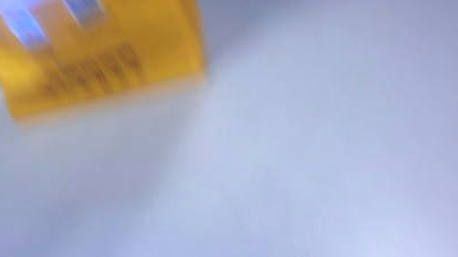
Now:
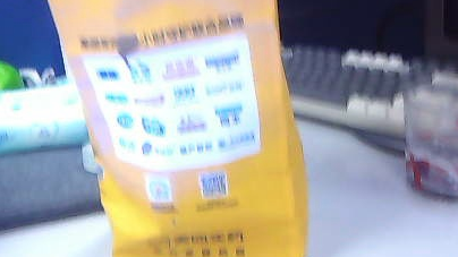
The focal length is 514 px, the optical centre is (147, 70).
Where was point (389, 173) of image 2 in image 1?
out of view
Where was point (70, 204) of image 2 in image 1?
out of view
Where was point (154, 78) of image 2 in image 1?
out of view
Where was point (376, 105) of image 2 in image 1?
out of view
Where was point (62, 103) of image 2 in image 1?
out of view
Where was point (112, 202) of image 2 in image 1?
out of view
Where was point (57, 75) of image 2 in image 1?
out of view
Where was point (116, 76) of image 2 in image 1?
out of view
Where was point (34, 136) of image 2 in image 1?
out of view
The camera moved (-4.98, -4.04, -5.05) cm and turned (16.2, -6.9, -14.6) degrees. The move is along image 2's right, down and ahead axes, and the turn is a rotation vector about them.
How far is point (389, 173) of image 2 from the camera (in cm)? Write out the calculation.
Same point in image 1: out of view, so can't triangulate
Depth ≈ 52.1 cm
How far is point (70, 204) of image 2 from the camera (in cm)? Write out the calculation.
Same point in image 1: out of view, so can't triangulate
Depth ≈ 51.4 cm
